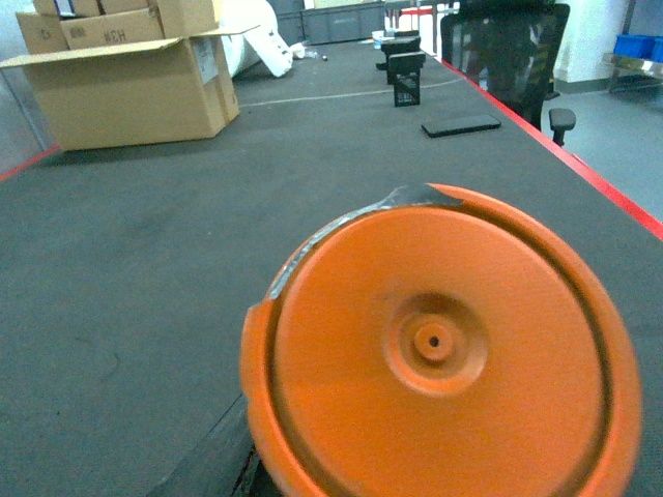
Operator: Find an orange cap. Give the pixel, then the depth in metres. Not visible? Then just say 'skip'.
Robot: (440, 357), 0.078 meters
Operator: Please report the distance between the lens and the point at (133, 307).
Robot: I'd estimate 0.525 meters.
